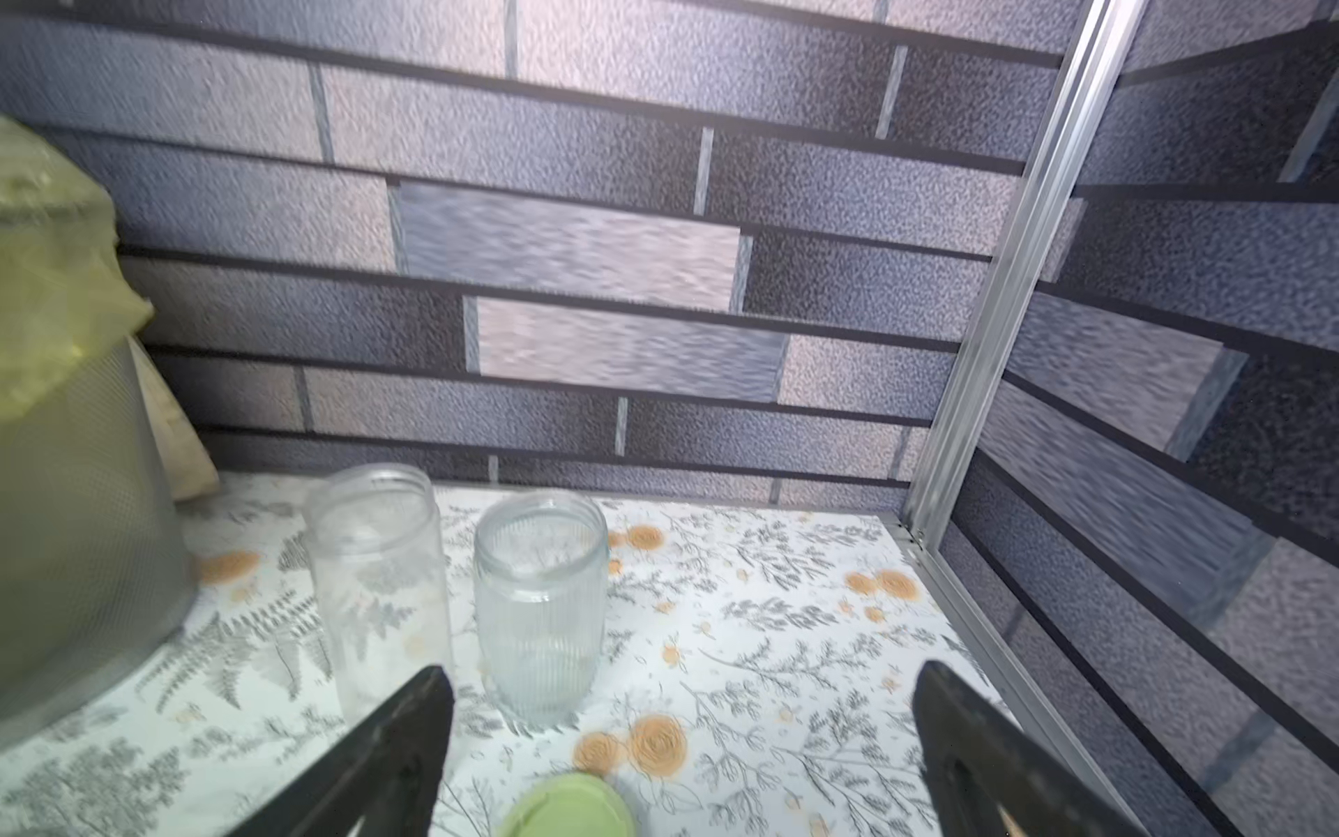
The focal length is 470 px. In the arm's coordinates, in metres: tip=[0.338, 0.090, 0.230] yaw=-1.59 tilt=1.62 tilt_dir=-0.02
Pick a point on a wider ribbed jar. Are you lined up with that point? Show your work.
Wider ribbed jar: pixel (541, 536)
Where the gripper would land if lowered straight down: below the picture
Gap right in the picture ~ -0.074 m
Gap up in the picture ~ 0.180 m
Picture right, in the arm's axes = (cos(yaw), sin(yaw)) = (cos(-1.59), sin(-1.59)) = (-0.019, -1.000)
Picture up, in the arm's axes = (-sin(yaw), cos(yaw)) = (1.000, -0.019)
Move = gap right * picture right + gap up * picture up = -0.074 * (-0.019, -1.000) + 0.180 * (1.000, -0.019) = (0.181, 0.071) m
Target = tip + move = (0.338, 0.090) + (0.181, 0.071) = (0.519, 0.161) m
Distance to move = sqrt(0.181**2 + 0.071**2) = 0.194 m
Lined up (within 0.02 m)? 0.194 >= 0.02, so no
